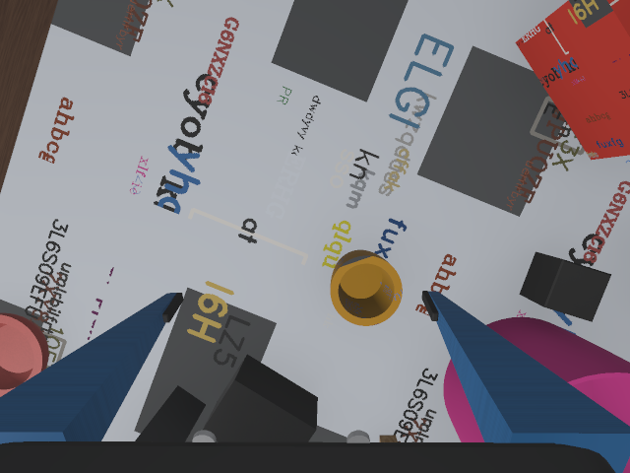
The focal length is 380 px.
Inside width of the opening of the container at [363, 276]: 2.8 centimetres
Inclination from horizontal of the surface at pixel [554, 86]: 90 deg
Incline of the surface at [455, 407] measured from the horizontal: 88 deg
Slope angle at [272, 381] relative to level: 90 deg
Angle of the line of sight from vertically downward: 7 deg
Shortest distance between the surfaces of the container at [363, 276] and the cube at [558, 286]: 7.5 centimetres
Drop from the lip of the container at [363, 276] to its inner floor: 3.0 centimetres
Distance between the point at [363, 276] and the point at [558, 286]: 10.0 centimetres
